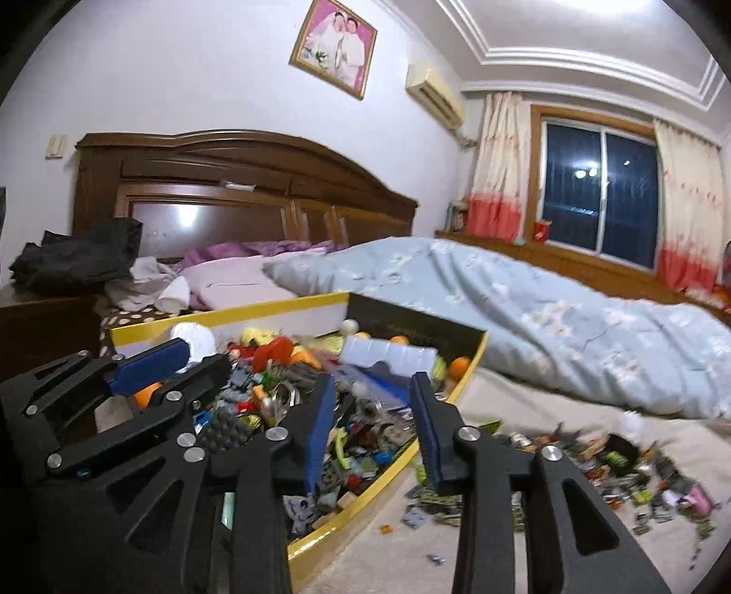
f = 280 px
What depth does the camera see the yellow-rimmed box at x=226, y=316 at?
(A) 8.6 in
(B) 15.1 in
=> B
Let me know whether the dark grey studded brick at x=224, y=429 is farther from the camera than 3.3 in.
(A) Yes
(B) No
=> A
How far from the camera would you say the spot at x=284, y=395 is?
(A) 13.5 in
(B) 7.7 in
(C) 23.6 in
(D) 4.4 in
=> B
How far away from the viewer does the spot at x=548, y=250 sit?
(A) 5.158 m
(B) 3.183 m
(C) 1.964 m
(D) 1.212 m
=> C
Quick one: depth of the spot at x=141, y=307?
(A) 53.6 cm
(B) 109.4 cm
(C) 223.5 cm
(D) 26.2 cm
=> A
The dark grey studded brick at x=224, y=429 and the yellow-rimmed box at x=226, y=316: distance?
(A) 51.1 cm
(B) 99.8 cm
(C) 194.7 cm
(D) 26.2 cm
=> D
